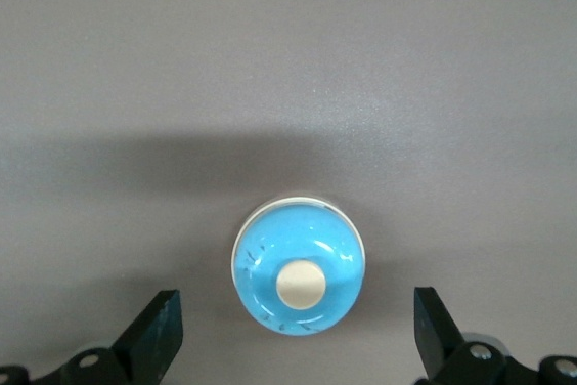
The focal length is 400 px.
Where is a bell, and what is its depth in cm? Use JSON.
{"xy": [299, 266], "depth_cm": 15.9}
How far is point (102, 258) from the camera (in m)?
0.192
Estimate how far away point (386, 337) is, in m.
0.204
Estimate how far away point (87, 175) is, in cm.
19.1
